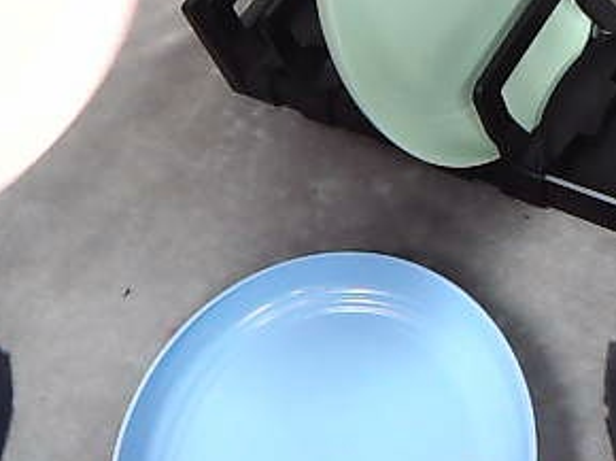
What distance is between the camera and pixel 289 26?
1.807 feet

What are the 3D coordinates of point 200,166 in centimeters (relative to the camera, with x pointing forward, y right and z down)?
(58.5, -6.6, -3.9)

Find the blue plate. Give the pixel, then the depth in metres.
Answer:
[323,455], 0.447 metres

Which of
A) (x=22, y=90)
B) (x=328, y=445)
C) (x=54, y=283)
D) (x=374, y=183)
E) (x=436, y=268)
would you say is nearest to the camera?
(x=22, y=90)

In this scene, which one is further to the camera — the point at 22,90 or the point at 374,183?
the point at 374,183

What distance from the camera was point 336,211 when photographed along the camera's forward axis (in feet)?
1.745

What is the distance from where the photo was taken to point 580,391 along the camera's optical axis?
17.01 inches

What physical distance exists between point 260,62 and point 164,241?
0.121 m

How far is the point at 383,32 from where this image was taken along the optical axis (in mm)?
432

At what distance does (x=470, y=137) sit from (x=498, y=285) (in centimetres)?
7.4

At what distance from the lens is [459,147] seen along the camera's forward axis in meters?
0.465

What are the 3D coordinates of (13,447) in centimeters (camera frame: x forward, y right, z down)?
(52.4, -15.7, 11.5)

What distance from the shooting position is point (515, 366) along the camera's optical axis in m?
0.424

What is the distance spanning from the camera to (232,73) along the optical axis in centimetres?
58.7

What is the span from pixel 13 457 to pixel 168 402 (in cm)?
10.5

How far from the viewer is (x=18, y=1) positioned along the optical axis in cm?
30.8

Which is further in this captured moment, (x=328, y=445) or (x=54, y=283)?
(x=54, y=283)

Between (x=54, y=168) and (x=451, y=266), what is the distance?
28.5 centimetres
